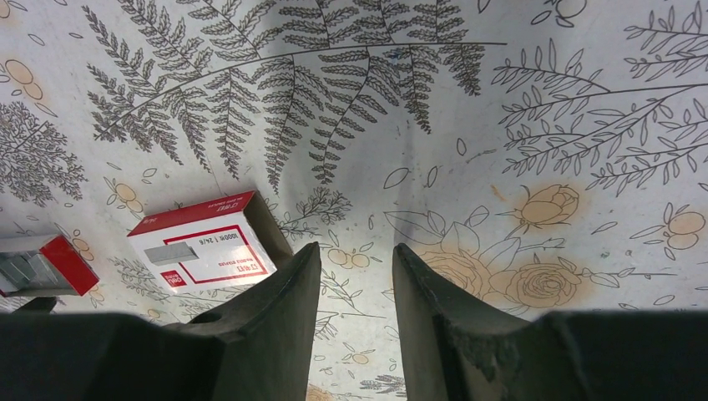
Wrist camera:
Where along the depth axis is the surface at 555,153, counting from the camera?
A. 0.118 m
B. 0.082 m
A
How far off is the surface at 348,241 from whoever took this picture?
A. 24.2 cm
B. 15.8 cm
B
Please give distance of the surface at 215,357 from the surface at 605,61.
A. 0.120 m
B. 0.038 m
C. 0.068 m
A
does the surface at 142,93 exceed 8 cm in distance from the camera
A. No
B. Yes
B
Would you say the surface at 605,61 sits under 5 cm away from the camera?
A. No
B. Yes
A
